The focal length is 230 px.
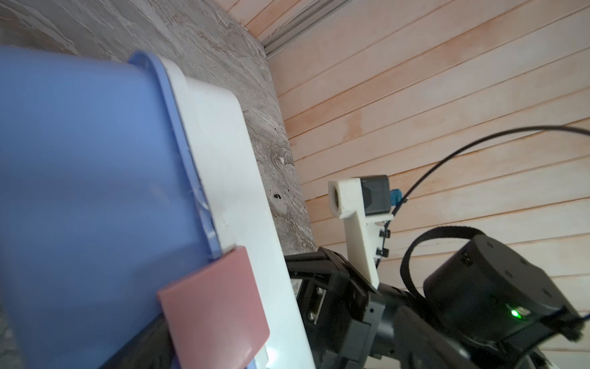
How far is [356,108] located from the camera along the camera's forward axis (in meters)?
0.634

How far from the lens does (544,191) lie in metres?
0.504

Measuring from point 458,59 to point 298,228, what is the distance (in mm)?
514

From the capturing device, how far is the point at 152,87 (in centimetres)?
11.1

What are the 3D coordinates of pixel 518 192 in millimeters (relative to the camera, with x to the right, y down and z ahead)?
(489, 18, 520)

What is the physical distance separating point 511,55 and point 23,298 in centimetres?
74.9

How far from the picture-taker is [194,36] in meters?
0.396

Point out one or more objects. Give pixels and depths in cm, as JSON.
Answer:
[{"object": "pink latch", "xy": [212, 316], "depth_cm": 9.8}]

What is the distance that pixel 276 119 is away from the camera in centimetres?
60.8

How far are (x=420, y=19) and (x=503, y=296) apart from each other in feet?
2.004

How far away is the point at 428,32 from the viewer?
1.823ft

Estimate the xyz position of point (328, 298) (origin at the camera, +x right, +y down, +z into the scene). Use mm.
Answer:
(26, 86, 182)

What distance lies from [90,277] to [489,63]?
2.350 ft

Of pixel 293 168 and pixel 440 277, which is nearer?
pixel 440 277

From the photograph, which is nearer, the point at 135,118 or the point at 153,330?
the point at 153,330

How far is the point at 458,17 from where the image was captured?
0.532m

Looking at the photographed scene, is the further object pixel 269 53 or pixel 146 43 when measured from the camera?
pixel 269 53

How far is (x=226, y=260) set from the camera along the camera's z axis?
4.33 inches
